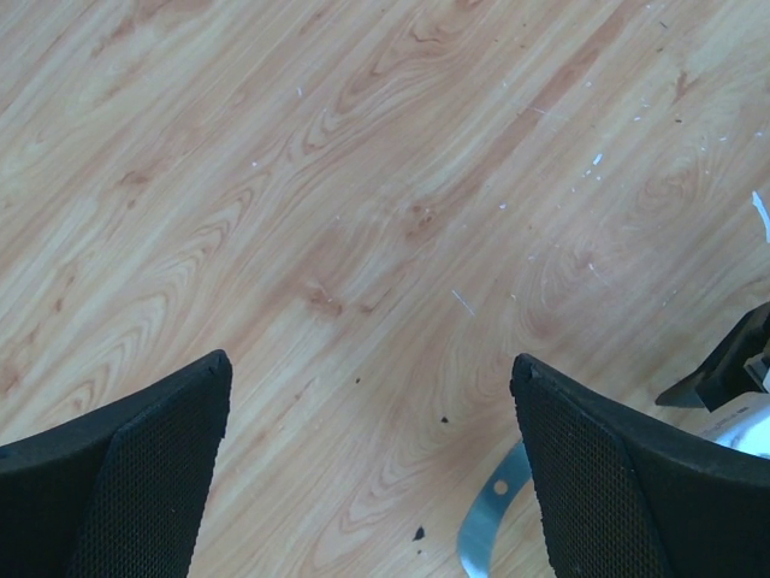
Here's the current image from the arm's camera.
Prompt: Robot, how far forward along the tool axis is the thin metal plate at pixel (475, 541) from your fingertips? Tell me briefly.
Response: 1.0 cm along the approach axis.

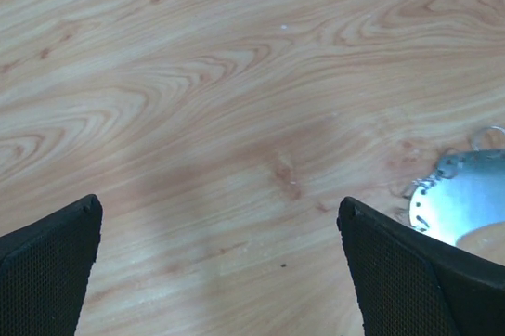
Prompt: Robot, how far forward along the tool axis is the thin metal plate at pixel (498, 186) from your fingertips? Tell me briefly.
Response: 8.6 cm along the approach axis.

